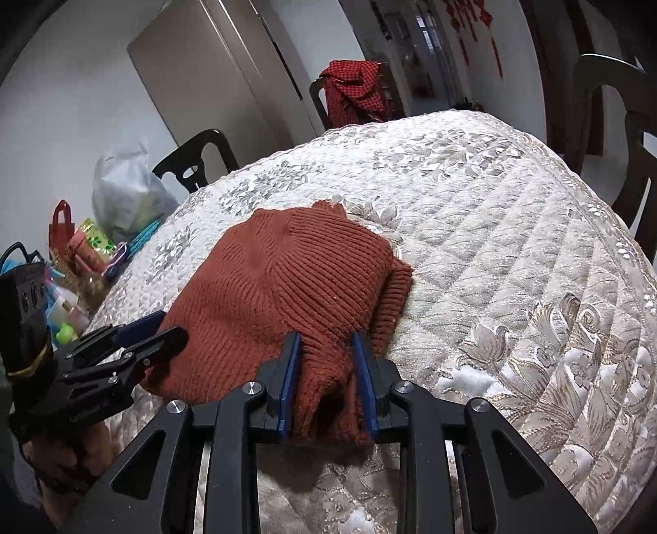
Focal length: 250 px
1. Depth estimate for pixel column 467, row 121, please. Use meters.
approx. 0.374 meters
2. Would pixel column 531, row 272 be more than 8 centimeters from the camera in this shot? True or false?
true
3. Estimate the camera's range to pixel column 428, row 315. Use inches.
approx. 5.7 inches
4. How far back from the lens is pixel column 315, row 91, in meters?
approx. 0.997 meters
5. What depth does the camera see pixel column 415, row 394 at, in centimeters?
approx. 7.2 centimeters
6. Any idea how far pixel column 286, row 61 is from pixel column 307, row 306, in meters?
approx. 1.626 meters
